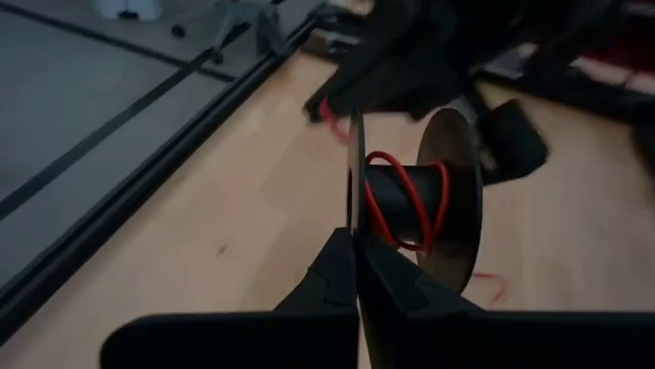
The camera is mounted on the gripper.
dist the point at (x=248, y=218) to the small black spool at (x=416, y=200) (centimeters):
20.8
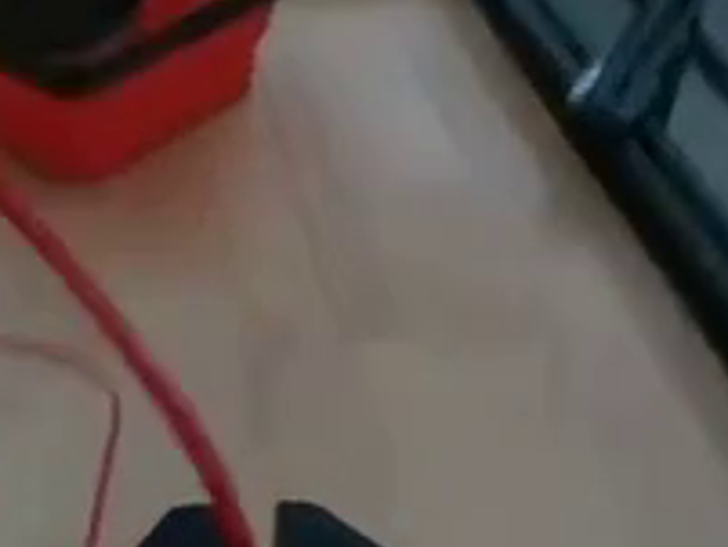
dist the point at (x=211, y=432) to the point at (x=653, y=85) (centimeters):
21.0
